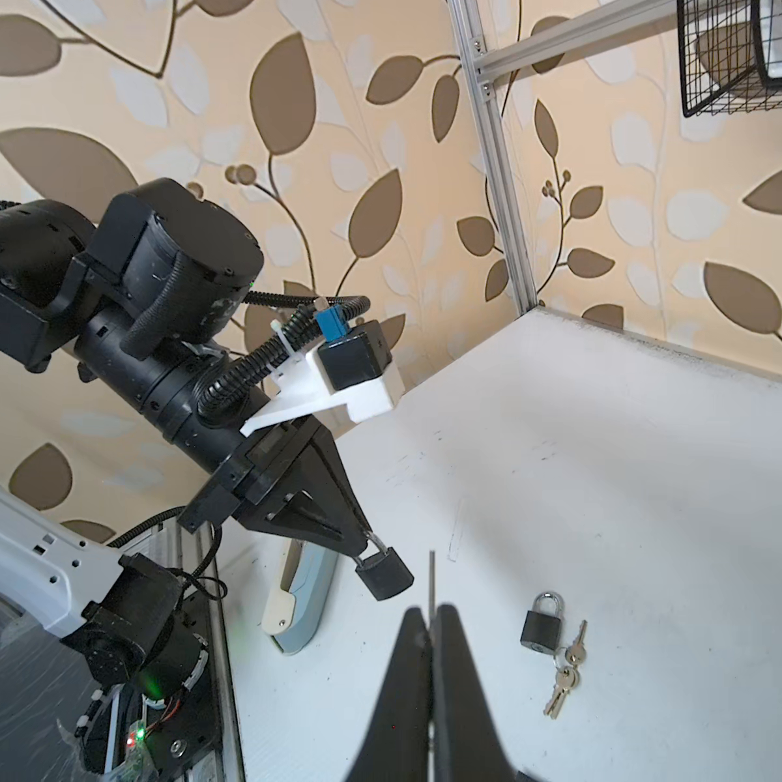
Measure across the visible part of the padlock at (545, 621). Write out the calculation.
True size ≈ 5.5 cm
Edges: (537, 651), (553, 592)
Apparent size = sqrt((553 - 537)^2 + (651 - 592)^2) = 61 px
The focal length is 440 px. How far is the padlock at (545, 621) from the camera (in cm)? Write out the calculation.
Distance = focal length * true size / apparent size = 440 * 5.5 / 61 = 39.7 cm
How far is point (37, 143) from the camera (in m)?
0.532
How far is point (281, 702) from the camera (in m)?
0.433
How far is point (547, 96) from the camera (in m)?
0.686
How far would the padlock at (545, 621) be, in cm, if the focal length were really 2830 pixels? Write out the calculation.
Distance = focal length * true size / apparent size = 2830 * 5.5 / 61 = 255.2 cm
